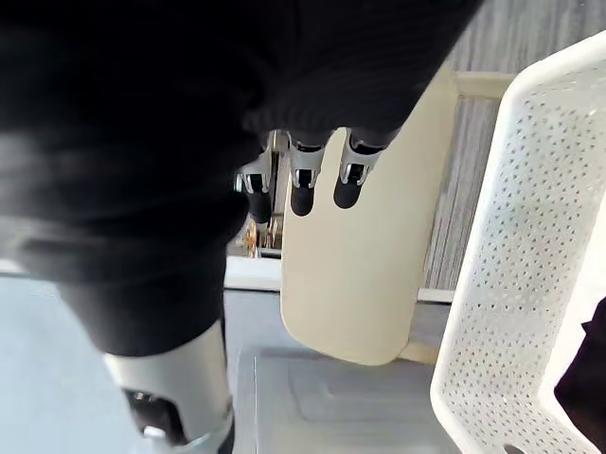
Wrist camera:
Comparing how far the spot at pixel (x=273, y=348) and the spot at pixel (x=456, y=313) are from the camera, the farther is the spot at pixel (x=273, y=348).
The real-world distance between the spot at pixel (x=565, y=282) and the spot at pixel (x=556, y=362) is approximately 93 millimeters.
The direct distance between the spot at pixel (x=456, y=313) and the spot at pixel (x=292, y=138) works out to 293 millimeters.
